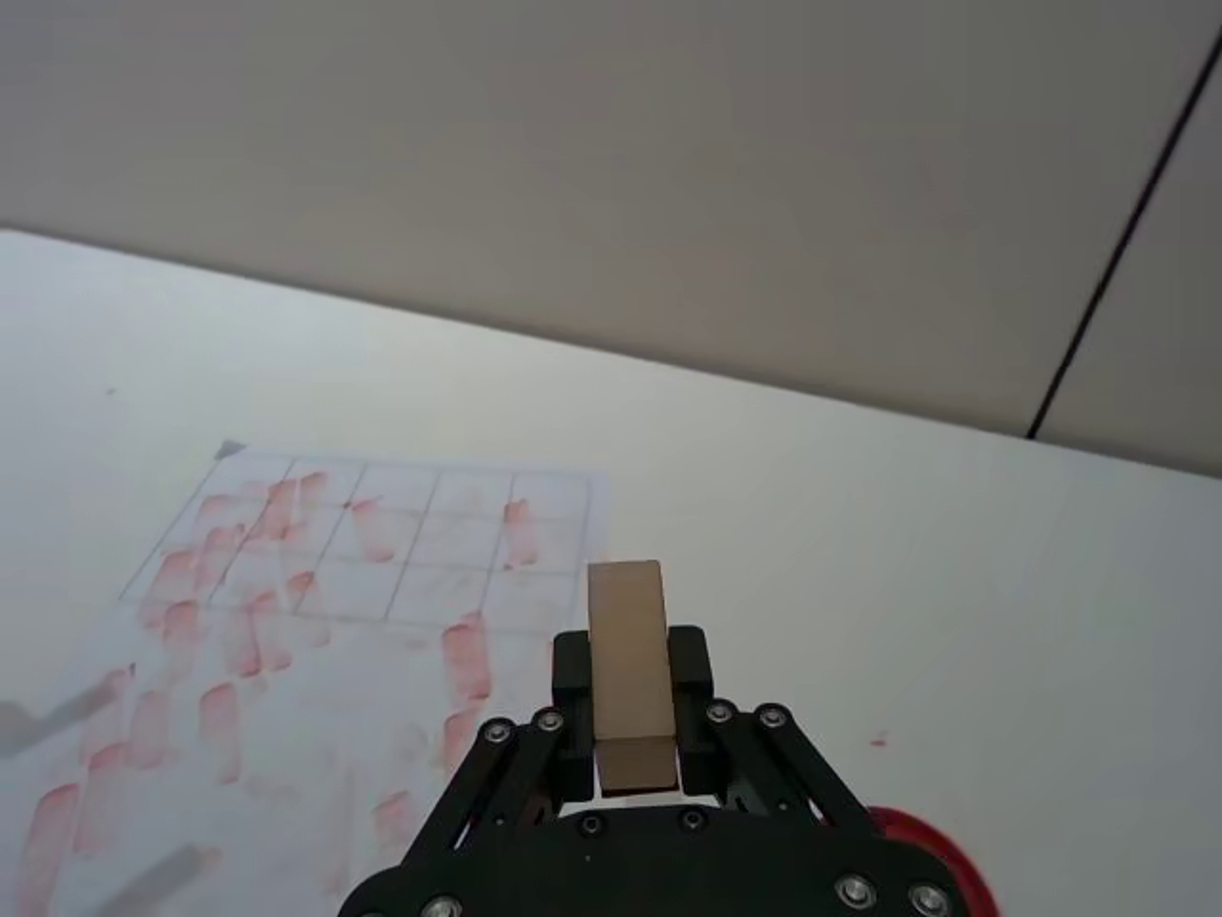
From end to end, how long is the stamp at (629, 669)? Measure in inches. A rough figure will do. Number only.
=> 2
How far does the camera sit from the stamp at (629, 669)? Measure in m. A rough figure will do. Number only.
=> 0.16
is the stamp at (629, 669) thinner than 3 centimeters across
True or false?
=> True
